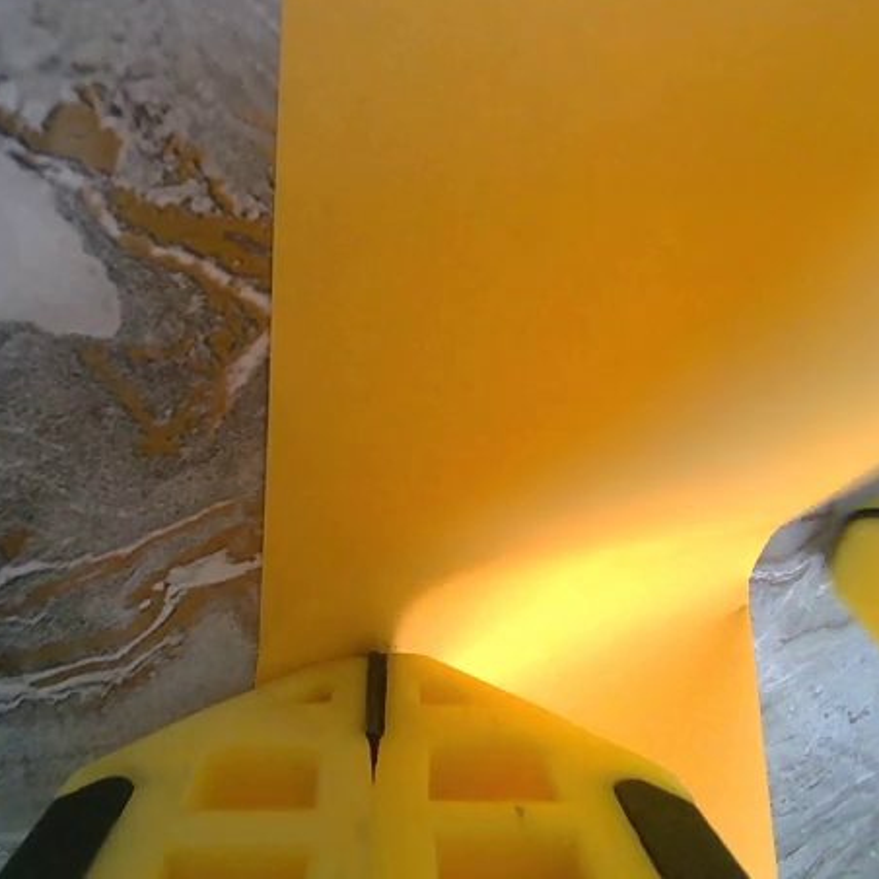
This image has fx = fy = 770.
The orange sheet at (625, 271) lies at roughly 88 mm from the camera.
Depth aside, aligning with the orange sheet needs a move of 29 mm to the right and 49 mm up.
